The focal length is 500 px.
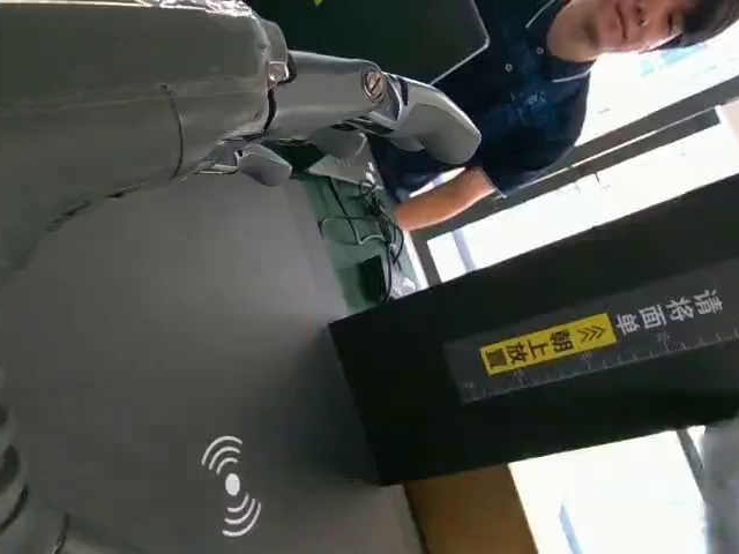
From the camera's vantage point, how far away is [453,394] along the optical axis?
413mm

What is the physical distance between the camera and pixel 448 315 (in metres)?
0.412

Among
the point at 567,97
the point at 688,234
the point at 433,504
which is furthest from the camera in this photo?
the point at 567,97

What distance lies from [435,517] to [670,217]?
13.75 inches

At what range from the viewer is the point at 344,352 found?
0.461 meters

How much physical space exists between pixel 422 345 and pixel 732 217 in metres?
0.235

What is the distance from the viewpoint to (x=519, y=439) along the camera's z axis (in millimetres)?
391

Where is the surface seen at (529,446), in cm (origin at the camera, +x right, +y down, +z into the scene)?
(12.4, 13.2, 38.7)

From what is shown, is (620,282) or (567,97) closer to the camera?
(620,282)

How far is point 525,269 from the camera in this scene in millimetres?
382

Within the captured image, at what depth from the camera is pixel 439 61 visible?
0.461m

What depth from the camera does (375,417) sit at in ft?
1.468

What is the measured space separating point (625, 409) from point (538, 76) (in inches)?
33.50

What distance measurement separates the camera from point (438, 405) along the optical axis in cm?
42.0

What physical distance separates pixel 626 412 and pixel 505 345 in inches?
3.72

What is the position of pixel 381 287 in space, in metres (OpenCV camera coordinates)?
(0.016, 0.015, 0.679)

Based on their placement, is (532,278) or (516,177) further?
(516,177)

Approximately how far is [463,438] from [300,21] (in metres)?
0.463

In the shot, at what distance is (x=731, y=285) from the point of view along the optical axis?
12.67 inches

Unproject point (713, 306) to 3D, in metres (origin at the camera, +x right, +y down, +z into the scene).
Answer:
(0.224, 0.019, 0.327)

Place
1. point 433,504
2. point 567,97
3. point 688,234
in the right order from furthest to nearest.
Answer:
point 567,97, point 433,504, point 688,234

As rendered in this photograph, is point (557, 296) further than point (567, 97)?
No

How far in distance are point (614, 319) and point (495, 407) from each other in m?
0.113
